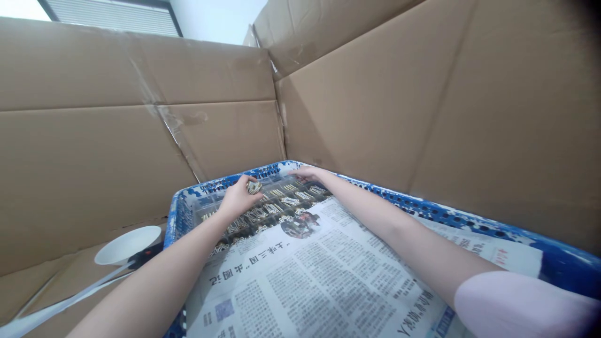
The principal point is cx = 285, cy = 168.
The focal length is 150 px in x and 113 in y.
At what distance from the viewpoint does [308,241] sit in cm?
25.4

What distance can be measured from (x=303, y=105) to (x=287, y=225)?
429 mm

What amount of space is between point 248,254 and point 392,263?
0.699ft

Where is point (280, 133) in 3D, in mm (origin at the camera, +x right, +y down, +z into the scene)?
(-19, -182, 577)

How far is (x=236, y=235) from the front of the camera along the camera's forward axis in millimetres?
315

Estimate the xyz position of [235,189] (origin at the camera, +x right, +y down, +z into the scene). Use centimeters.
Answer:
(-10.1, 5.6, 30.0)

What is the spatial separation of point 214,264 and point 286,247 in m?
0.11

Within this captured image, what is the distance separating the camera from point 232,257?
0.24 meters

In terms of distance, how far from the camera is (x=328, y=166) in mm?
459

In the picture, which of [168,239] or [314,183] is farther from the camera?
[314,183]

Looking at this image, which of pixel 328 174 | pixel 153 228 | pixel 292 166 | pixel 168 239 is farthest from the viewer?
pixel 292 166

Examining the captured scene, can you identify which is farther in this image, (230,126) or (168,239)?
(230,126)

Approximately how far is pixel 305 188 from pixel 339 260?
0.859 ft

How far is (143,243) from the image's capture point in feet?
1.12

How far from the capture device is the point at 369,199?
0.27 metres

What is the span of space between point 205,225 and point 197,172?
33.2 cm

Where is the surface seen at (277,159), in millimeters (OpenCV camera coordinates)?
(-32, -52, 614)

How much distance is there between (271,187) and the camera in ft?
1.81

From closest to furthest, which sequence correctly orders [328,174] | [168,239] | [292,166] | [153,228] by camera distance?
[168,239]
[328,174]
[153,228]
[292,166]

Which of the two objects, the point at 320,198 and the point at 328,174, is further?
the point at 320,198

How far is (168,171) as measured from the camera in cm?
44.1

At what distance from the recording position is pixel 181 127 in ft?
1.38

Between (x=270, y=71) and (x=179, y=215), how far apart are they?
0.60 metres
